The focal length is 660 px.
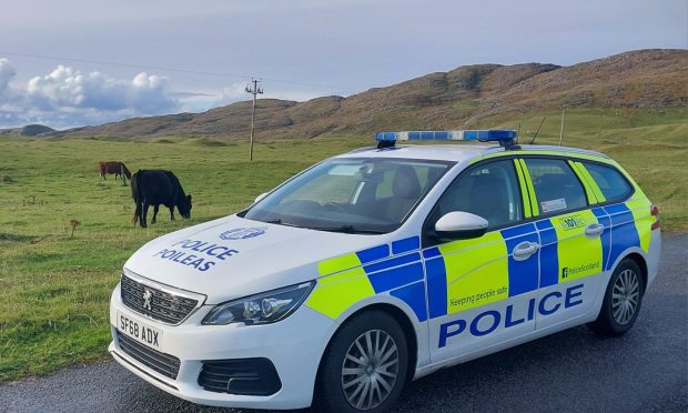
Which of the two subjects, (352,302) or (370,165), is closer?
(352,302)

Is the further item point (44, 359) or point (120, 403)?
point (44, 359)

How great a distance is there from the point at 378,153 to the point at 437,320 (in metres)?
1.75

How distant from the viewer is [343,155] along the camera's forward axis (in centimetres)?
581

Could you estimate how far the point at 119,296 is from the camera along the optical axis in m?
4.40

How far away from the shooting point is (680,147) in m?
55.7

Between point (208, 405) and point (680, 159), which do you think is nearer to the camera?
point (208, 405)

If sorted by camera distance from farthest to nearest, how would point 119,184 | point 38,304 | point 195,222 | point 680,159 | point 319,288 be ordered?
point 680,159 > point 119,184 > point 195,222 > point 38,304 > point 319,288

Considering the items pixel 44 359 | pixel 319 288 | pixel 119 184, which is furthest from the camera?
pixel 119 184

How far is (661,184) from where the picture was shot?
26.2 metres

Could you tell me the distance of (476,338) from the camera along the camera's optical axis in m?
4.59

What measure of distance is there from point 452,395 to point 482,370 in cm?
61

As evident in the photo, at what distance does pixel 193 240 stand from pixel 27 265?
6.17m

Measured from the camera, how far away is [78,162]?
44062mm

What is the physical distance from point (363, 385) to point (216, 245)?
1.27m

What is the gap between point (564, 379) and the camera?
4.85 meters

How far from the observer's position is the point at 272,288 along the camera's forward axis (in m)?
3.69

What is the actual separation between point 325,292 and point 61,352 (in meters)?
2.59

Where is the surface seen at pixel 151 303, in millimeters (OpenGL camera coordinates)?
(-1154, -582, -3967)

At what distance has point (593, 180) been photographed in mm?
5961

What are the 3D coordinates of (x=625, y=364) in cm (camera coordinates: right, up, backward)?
(221, -124, -520)

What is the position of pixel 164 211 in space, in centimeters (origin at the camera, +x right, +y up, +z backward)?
(-654, -18, -2414)

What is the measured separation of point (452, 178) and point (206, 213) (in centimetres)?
1775
